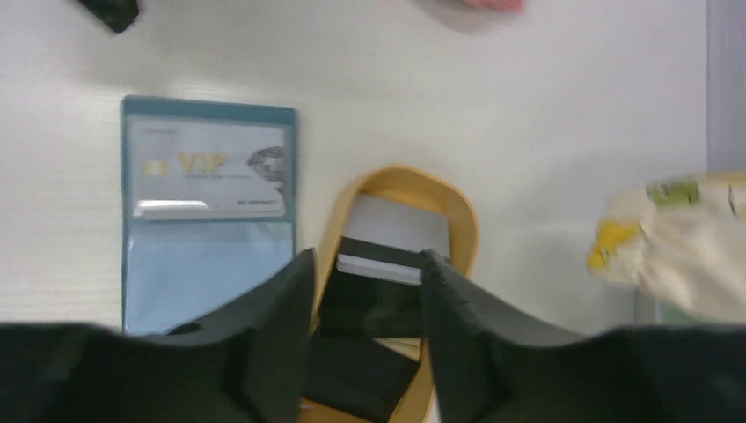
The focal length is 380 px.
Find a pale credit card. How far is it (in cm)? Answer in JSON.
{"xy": [208, 174], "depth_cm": 23.8}
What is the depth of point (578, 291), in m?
0.355
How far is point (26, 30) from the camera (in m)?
0.216
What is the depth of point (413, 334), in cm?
26.4
